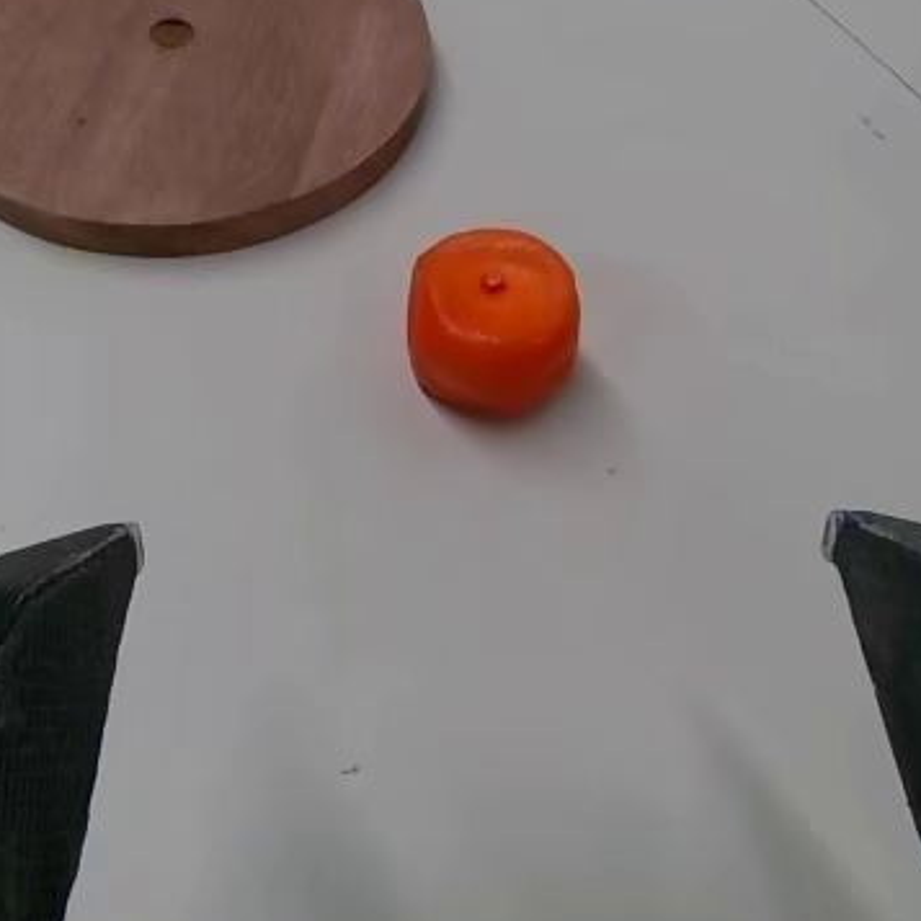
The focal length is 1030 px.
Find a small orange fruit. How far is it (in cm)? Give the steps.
Position in the image: (491, 292)
Endpoints: (494, 230), (494, 416)
Apparent size = 416 - 230 = 186 px
Actual size: about 4.0 cm
Distance from the camera = focal length * actual size / apparent size = 1030 * 4.0 / 186 = 22.2 cm
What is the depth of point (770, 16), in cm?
31.3
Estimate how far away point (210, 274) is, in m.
0.249
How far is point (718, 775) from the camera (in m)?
0.190
